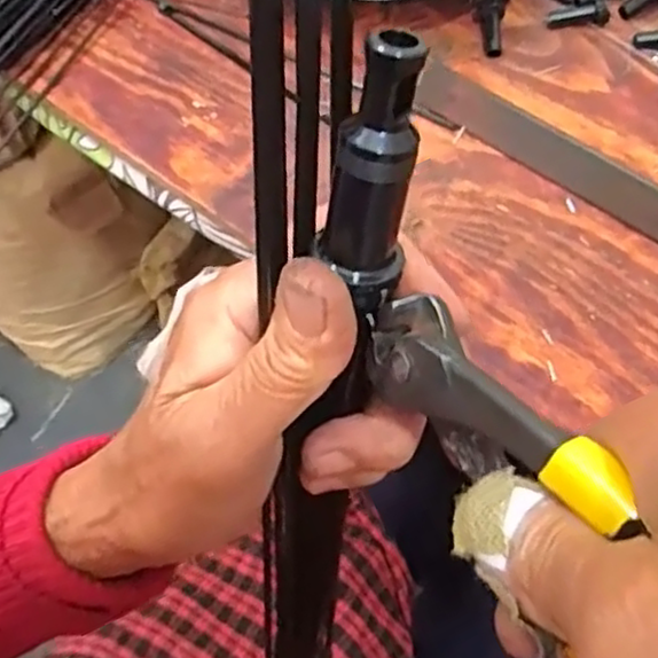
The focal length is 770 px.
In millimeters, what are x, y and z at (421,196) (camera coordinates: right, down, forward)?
(55, -78, 446)

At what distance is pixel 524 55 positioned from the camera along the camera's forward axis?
48.5 cm

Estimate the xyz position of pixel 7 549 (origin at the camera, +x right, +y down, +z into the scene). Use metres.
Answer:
(-0.097, 0.066, 0.245)

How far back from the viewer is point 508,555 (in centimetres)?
15.8

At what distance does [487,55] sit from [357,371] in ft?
1.121

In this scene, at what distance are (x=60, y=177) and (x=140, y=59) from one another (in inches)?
17.84

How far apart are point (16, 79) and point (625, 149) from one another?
39.0cm

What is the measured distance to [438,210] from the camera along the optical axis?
44.5cm

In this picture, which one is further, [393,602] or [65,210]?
[65,210]

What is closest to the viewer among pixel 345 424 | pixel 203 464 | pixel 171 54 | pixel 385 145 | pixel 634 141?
pixel 385 145

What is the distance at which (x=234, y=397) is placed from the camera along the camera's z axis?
7.93 inches

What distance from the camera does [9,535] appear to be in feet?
0.804

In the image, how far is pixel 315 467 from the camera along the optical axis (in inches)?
8.88

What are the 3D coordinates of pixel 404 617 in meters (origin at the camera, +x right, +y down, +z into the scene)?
(0.054, 0.204, 0.554)

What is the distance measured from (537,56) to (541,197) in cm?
10.9

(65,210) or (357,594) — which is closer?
(357,594)

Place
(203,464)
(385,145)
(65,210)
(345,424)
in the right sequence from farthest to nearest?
(65,210) > (345,424) > (203,464) > (385,145)

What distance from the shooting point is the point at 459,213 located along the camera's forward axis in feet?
1.449

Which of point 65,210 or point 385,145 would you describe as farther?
point 65,210

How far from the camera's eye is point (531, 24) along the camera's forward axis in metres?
0.493

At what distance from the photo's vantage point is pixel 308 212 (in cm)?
19.5

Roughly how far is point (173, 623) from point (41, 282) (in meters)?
0.695

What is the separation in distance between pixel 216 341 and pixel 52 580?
0.097 metres
